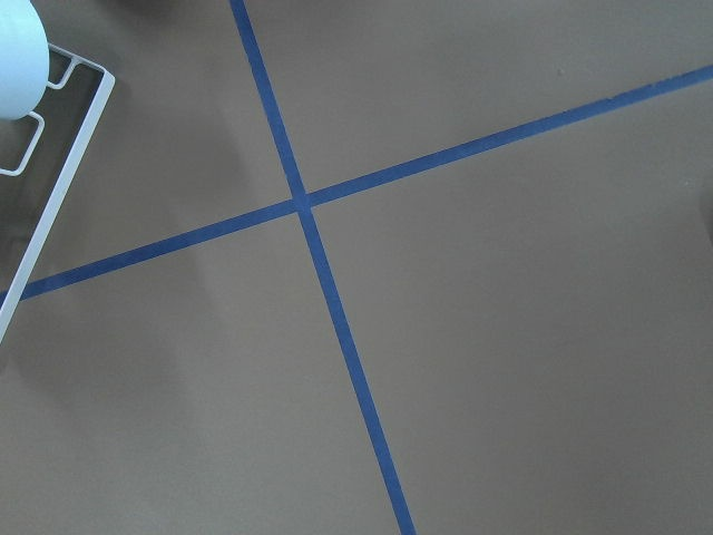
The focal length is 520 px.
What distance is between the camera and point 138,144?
1.204 feet

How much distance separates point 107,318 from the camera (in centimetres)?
36.5

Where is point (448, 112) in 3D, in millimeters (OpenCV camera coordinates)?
(65, -114, 371)

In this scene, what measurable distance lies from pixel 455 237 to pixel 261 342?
157mm

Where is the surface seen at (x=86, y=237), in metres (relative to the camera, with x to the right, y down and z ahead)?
(-0.191, -0.023, 0.365)

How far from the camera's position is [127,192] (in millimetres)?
366

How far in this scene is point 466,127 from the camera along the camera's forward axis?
0.371 metres

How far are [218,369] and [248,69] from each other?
214 mm

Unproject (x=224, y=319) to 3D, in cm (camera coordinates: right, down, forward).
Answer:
(-9.4, 3.4, 36.6)

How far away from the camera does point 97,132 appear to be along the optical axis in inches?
14.43

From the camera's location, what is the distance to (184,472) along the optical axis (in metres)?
0.364

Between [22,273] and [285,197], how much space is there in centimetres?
18.8

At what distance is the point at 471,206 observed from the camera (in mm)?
371

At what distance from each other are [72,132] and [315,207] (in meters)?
0.177

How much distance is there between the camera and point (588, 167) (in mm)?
373

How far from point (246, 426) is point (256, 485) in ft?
0.138

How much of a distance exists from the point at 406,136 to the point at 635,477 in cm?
29.5

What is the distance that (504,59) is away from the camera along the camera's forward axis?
37.3cm
